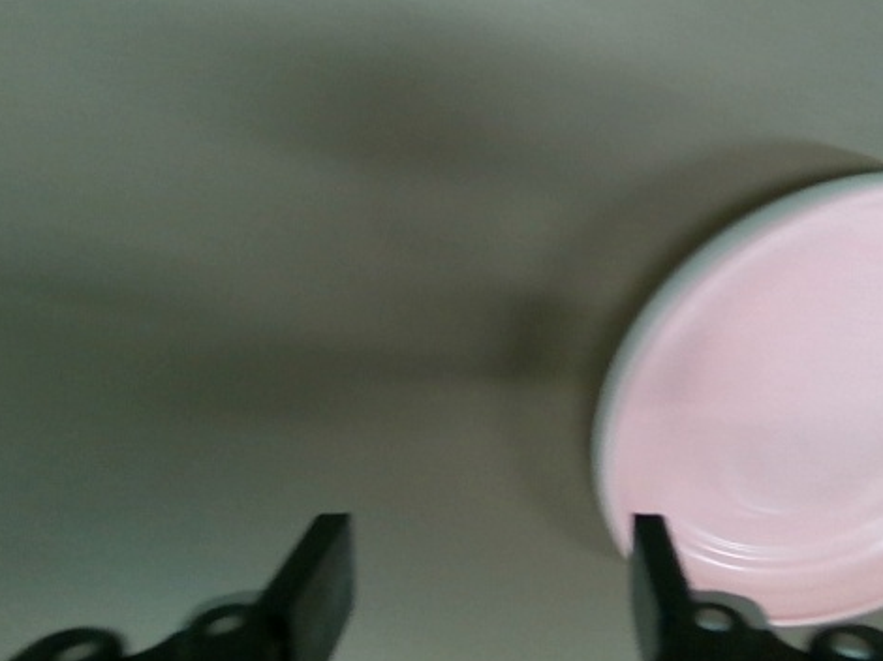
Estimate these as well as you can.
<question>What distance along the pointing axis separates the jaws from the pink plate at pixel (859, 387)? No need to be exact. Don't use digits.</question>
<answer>Thirteen centimetres.</answer>
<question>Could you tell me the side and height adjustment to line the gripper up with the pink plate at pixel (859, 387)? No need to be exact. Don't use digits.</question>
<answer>Fourteen centimetres to the right, then zero centimetres up.</answer>
